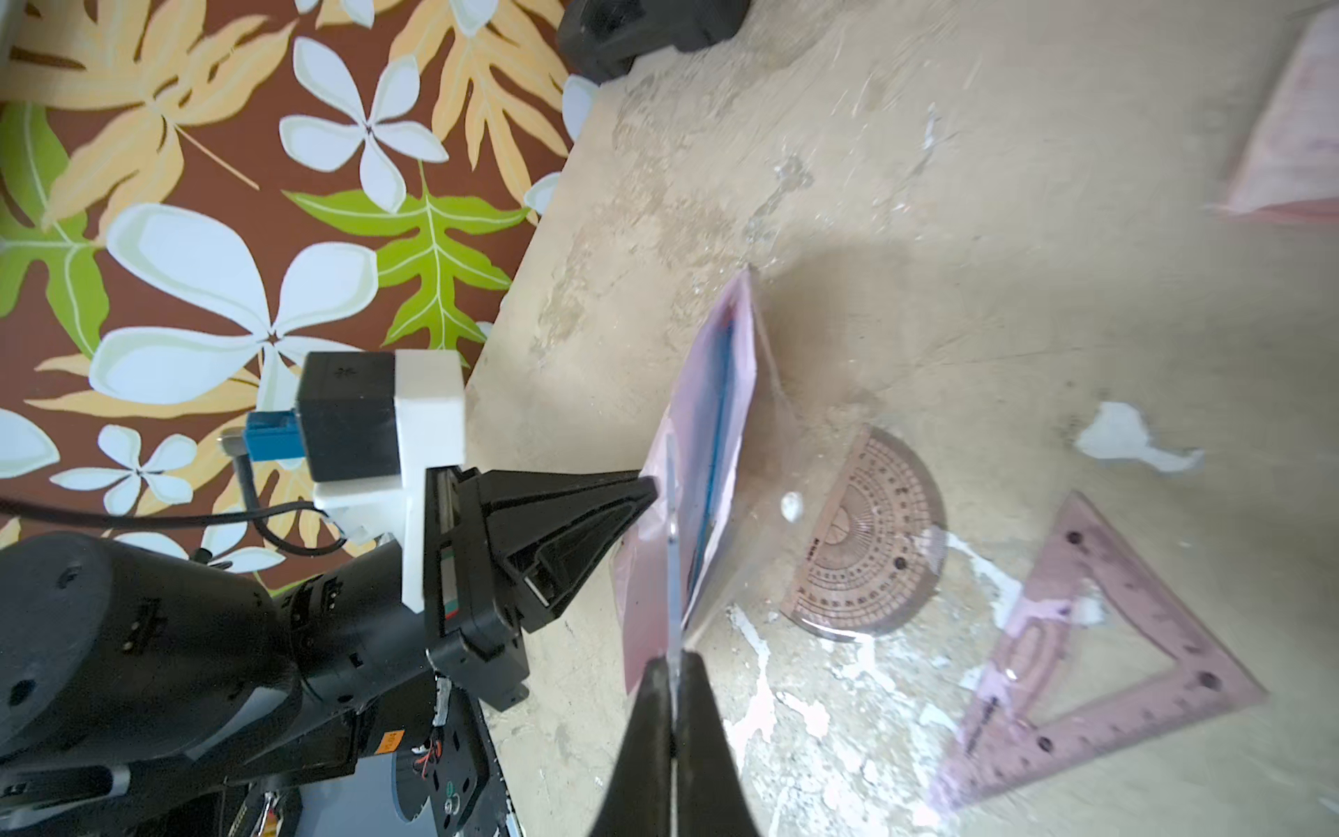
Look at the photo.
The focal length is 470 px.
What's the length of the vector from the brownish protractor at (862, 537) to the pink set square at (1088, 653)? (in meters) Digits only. 0.083
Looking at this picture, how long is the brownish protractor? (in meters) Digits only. 0.086
